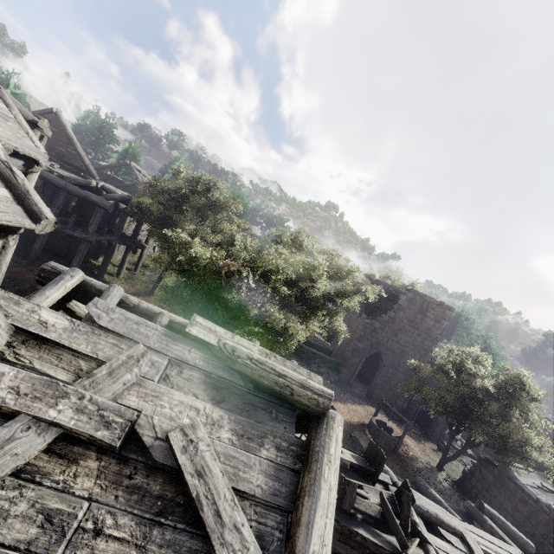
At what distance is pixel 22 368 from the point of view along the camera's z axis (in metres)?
2.95

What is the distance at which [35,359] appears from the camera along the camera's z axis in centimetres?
305

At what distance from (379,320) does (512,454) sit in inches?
417

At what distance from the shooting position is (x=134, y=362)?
11.4 feet

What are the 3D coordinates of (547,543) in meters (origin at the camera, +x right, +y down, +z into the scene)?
(11.17, 10.99, 11.44)

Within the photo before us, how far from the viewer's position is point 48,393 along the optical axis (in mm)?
2814

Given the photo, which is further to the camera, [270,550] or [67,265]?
[67,265]

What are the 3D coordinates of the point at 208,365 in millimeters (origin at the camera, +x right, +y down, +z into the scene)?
(-980, 1263, 3943)

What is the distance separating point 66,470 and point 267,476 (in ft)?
6.71

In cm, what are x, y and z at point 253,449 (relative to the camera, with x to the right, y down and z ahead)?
(-29, 213, 341)

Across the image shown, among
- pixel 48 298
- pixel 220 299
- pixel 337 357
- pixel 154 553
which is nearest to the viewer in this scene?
pixel 154 553

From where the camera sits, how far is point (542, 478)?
1811 cm

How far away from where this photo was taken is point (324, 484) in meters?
3.23

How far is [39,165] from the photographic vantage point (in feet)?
29.8

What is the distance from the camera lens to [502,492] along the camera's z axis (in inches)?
544

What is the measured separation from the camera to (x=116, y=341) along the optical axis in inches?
141

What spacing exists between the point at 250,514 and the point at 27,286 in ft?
55.4

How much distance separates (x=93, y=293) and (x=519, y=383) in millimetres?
19926

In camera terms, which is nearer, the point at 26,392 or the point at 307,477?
the point at 26,392

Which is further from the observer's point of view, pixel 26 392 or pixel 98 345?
pixel 98 345

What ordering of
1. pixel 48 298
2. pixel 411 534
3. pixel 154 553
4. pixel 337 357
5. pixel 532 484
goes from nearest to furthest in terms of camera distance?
1. pixel 154 553
2. pixel 48 298
3. pixel 411 534
4. pixel 532 484
5. pixel 337 357

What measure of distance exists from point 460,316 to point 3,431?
174 ft

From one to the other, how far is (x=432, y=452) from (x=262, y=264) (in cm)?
2066
